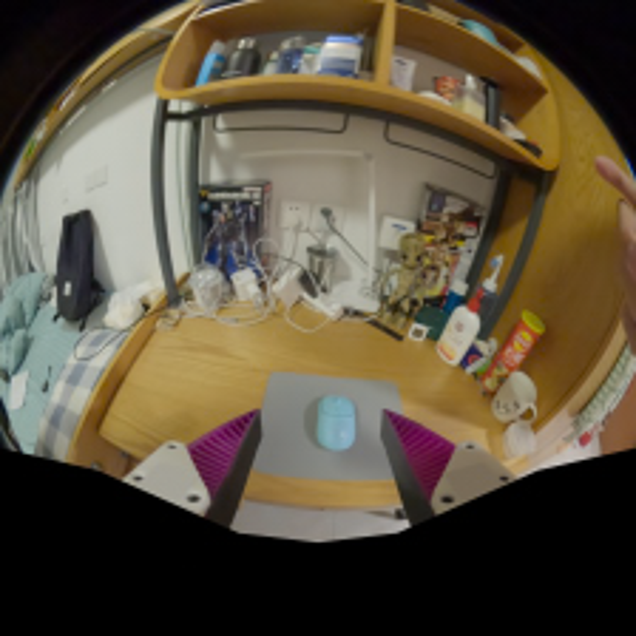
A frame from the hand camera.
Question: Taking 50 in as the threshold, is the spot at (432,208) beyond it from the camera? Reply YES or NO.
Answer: NO

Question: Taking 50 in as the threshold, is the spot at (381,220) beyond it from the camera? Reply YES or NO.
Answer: NO

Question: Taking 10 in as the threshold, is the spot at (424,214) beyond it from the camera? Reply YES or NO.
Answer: YES

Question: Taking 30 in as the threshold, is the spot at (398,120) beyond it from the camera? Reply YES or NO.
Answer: NO

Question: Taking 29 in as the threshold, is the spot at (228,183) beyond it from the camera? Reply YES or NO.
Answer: NO

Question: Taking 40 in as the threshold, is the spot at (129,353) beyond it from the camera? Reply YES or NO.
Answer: NO

